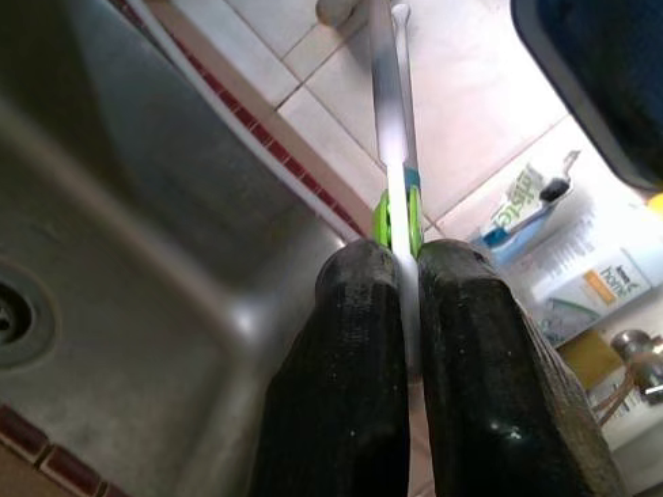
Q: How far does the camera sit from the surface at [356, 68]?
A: About 497 millimetres.
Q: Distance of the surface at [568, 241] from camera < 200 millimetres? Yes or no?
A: No.
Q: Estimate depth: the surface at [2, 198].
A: It's 422 millimetres away.
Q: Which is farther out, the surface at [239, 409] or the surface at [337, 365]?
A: the surface at [239, 409]
